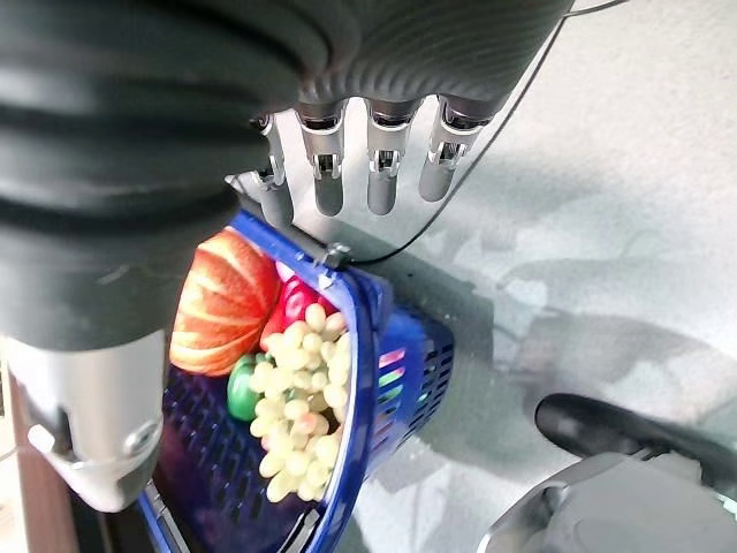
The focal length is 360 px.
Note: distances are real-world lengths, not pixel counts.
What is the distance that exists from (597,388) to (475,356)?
156 millimetres

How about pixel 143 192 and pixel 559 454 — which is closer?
pixel 143 192

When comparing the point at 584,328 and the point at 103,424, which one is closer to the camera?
the point at 103,424

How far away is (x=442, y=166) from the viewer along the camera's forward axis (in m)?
0.154

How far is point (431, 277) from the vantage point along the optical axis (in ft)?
1.944

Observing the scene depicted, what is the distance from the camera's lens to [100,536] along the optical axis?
36.0cm

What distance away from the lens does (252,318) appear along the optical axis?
1.546 feet

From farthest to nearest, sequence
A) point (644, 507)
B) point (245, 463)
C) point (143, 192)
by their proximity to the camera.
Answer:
point (245, 463)
point (644, 507)
point (143, 192)

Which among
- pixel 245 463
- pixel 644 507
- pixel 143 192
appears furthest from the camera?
pixel 245 463

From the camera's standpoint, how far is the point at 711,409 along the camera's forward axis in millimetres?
421

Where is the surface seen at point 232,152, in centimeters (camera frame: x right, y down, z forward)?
(-1.8, -2.2, 5.6)

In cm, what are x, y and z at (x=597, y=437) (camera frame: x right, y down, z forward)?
(29.8, 17.3, 44.0)

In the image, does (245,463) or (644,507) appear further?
(245,463)

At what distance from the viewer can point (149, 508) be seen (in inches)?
13.59

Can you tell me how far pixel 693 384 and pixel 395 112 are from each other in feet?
1.734

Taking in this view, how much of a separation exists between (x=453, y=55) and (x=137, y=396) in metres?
0.086

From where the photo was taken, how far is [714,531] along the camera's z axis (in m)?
0.204

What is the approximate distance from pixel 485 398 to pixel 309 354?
0.303 meters

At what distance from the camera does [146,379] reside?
0.063m

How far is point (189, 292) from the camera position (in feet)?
1.407

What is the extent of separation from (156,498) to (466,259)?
49.2cm

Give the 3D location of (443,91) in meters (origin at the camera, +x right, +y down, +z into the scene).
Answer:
(0.021, -0.046, 0.083)

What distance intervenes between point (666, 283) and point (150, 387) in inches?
22.32
